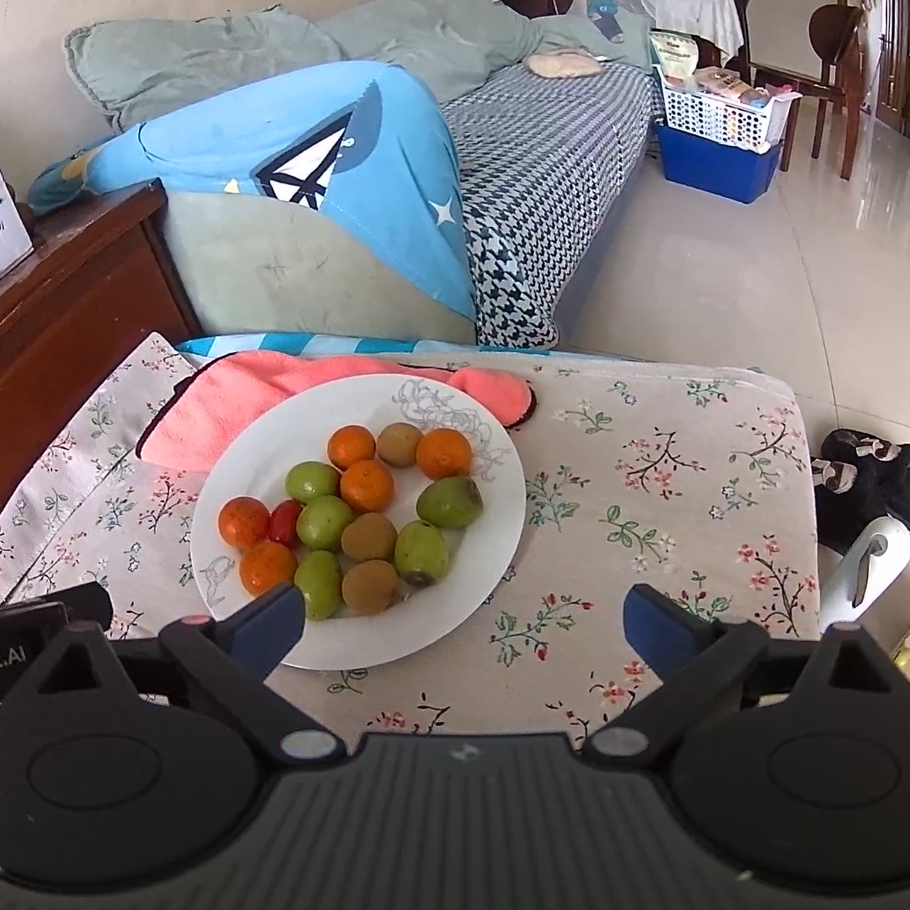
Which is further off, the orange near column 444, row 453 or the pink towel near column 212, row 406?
Farther: the pink towel
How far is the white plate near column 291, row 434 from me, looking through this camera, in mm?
Roughly 342 mm.
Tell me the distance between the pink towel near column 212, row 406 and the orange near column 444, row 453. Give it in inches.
Roughly 7.7 in.
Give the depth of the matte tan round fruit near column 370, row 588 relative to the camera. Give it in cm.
Approximately 25.1 cm.
